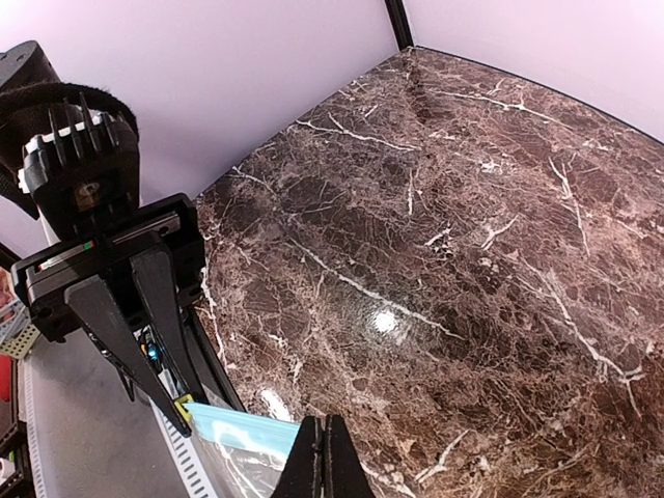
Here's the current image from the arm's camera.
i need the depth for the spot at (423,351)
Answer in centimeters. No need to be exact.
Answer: 36
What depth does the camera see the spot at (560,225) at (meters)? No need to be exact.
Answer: 0.37
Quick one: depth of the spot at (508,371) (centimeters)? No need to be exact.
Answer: 31
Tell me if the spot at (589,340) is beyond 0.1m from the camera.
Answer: yes
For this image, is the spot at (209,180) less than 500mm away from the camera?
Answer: no
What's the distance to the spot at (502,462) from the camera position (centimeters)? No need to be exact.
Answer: 27
